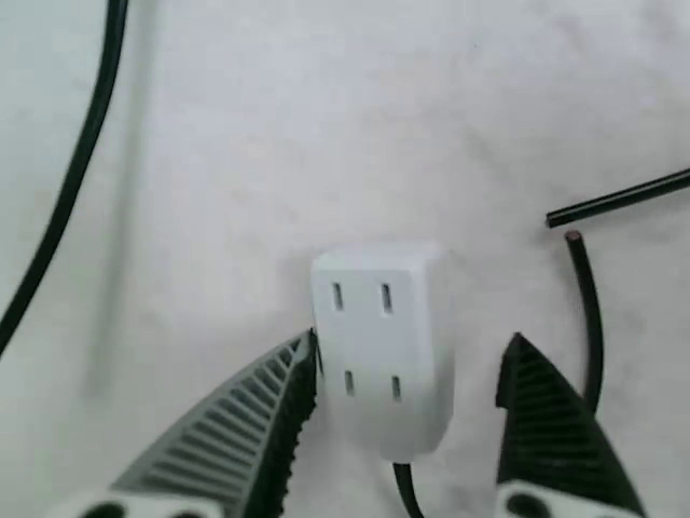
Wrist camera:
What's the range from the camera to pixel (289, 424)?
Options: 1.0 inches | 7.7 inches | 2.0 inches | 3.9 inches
3.9 inches
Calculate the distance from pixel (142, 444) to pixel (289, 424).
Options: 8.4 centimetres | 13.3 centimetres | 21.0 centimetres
8.4 centimetres
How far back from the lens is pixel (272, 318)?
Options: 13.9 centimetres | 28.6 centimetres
13.9 centimetres
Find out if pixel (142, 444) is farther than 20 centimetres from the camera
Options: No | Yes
No
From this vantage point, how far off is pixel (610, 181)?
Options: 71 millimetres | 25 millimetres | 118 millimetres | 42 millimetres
118 millimetres
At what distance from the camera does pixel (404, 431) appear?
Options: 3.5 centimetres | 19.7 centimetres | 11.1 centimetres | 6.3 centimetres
11.1 centimetres
